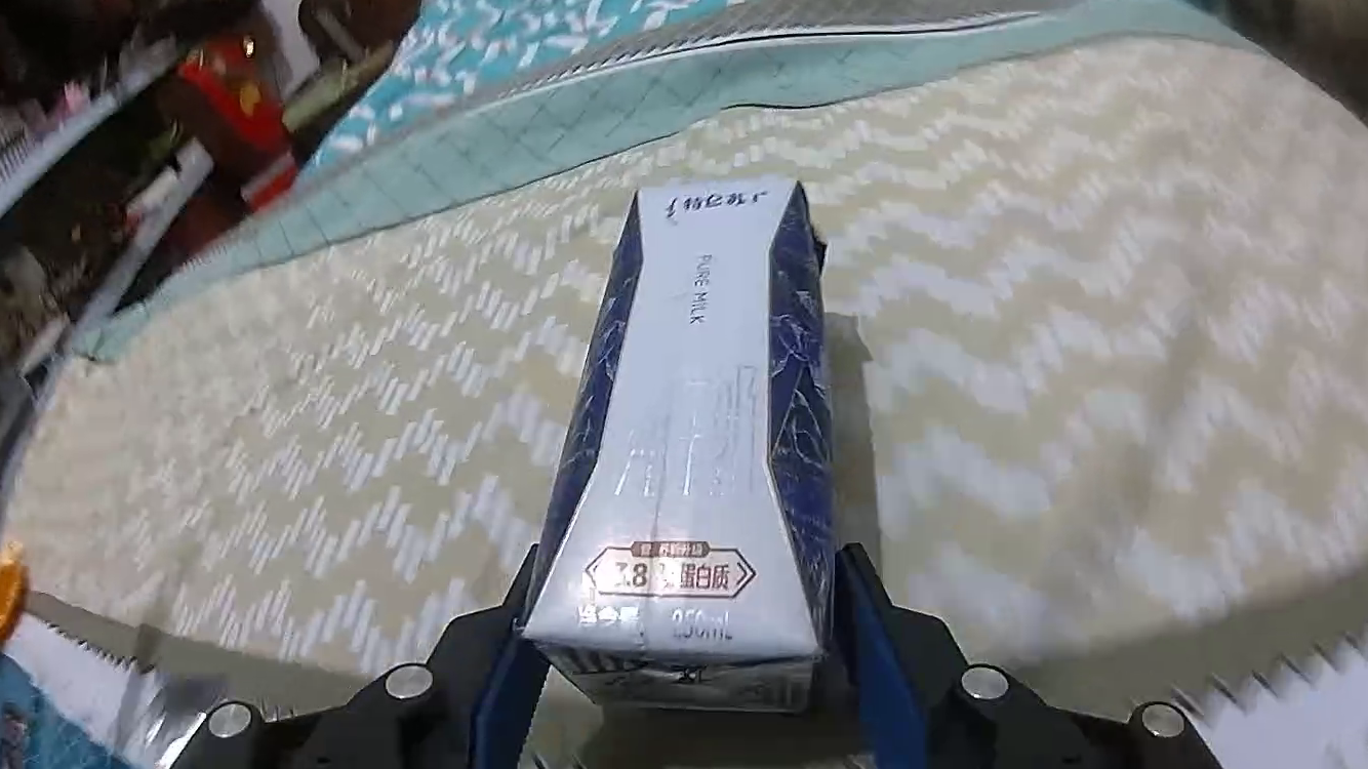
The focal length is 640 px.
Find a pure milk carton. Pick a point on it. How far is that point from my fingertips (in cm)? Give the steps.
Where the fingertips would meet: at (699, 589), depth ≈ 12.9 cm
Pure milk carton: at (696, 462), depth ≈ 10.3 cm
Forward = object depth - fingertip depth = 10.3 - 12.9 = -2.6 cm
Right of the fingertips ≈ -0.1 cm
Down from the fingertips ≈ -2.9 cm
Total distance = sqrt(forward^2 + right^2 + down^2) = sqrt((-2.6)^2 + (-0.1)^2 + (-2.9)^2) = 3.9 cm
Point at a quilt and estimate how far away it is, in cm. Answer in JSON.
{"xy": [1107, 329], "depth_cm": 14.8}
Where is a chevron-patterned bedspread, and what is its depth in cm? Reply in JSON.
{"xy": [1158, 370], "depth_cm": 13.4}
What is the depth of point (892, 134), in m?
0.24
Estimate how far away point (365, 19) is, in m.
1.63
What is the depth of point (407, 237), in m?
0.33
